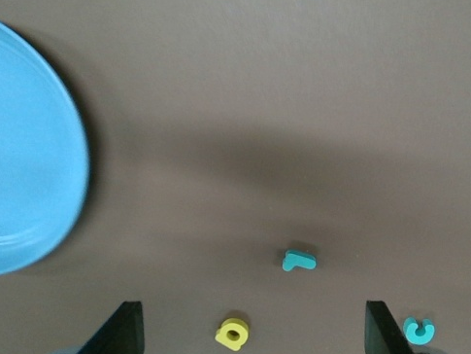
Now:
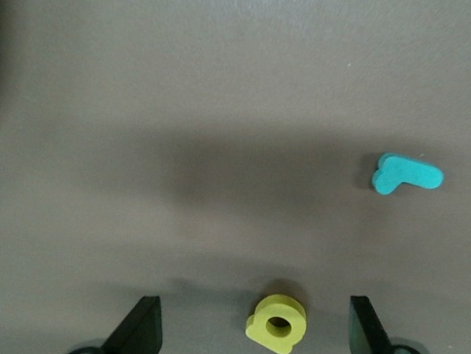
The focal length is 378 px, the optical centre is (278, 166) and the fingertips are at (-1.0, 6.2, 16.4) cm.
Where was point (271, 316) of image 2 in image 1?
[229, 329]
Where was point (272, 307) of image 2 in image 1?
[230, 325]
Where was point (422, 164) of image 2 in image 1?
[306, 257]
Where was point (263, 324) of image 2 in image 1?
[225, 333]
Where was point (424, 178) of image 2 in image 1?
[306, 264]
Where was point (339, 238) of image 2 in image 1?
[265, 290]
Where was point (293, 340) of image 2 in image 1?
[241, 343]
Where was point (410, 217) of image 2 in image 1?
[301, 281]
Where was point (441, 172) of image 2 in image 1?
[315, 261]
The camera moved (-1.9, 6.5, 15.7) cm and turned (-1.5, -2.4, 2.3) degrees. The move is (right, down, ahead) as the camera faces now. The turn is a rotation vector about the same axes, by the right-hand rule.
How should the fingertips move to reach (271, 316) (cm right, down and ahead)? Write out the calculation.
Match in image 1: (229, 329)
Lens distortion: small
Corrected for the turn = (229, 329) rotated by (1.5, 2.4, -2.3) degrees = (252, 318)
Shift in x = 252 - 271 = -19 px
Pixels from centre = 252 - 278 = -26 px
Depth = (focal length * move right - pixels from centre * move ahead) / shift = (378 * (-1.9) - (-26) * 15.7) / (-19) = (-718.2 - (-408.2)) / (-19) = -310 / (-19) = 16.3 cm
Right of the camera = (x - centre x) * depth / focal length = (271 - 278) * 16.3 / 378 = -0.3 cm
Down from the camera = (y - centre y) * depth / focal length = (316 - 166) * 16.3 / 378 = 6.5 cm
From the fingertips = (right, down, depth) - fingertips = (-0.3, 6.5, 16.3) - (-1.0, 6.2, 16.4) = (0.7, 0.3, -0.1) cm
Between the fingers? yes
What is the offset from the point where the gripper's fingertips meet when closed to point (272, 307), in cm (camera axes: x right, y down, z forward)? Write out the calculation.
Match in image 1: (230, 325)
Lens distortion: small
Corrected for the turn = (230, 325) rotated by (1.5, 2.4, -2.3) degrees = (253, 314)
Shift in x = 253 - 272 = -19 px
Pixels from centre = 253 - 278 = -25 px
Depth = (focal length * move right - pixels from centre * move ahead) / shift = (378 * (-1.9) - (-25) * 15.7) / (-19) = (-718.2 - (-392.5)) / (-19) = -325.7 / (-19) = 17.1 cm
Right of the camera = (x - centre x) * depth / focal length = (272 - 278) * 17.1 / 378 = -0.3 cm
Down from the camera = (y - centre y) * depth / focal length = (307 - 166) * 17.1 / 378 = 6.4 cm
From the fingertips = (right, down, depth) - fingertips = (-0.3, 6.4, 17.1) - (-1.0, 6.2, 16.4) = (0.7, 0.2, 0.7) cm
Between the fingers? maybe
